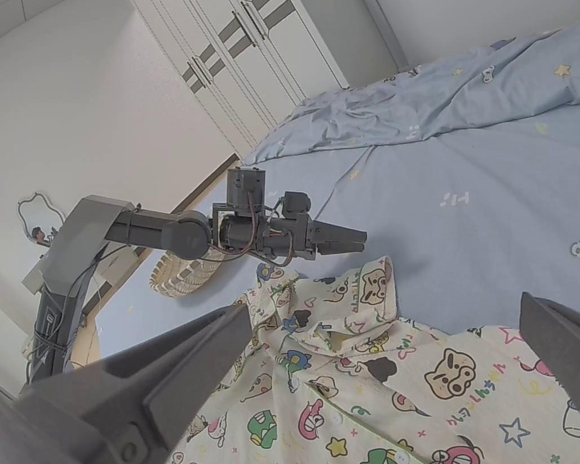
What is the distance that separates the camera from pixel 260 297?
554mm

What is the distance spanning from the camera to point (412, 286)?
0.372 m

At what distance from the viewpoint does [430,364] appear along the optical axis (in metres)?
0.261

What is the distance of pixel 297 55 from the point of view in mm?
1345

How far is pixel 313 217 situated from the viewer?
0.662m

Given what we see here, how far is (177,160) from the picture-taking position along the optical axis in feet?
12.083

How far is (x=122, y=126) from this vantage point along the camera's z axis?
3.248 meters

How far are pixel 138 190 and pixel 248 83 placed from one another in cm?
241.2

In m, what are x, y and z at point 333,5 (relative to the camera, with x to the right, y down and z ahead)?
(0.157, -1.127, 1.189)

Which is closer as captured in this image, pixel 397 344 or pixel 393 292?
pixel 397 344

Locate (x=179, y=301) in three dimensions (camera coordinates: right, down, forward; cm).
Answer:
(-29.0, 18.5, 78.6)

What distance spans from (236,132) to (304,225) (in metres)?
2.165

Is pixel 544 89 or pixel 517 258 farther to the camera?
pixel 544 89

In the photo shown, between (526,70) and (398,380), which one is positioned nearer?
(398,380)

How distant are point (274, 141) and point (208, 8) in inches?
41.95

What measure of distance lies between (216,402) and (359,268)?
30.3cm

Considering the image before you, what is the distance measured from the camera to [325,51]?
48.09 inches

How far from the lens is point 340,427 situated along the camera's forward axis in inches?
11.77

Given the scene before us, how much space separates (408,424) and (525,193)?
33.3 cm

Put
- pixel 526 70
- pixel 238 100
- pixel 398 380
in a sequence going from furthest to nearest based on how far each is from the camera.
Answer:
pixel 238 100
pixel 526 70
pixel 398 380

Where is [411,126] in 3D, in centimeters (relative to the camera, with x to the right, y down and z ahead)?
(28.6, -24.9, 62.5)

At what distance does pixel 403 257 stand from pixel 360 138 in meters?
0.477

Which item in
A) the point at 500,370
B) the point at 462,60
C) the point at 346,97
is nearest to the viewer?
the point at 500,370
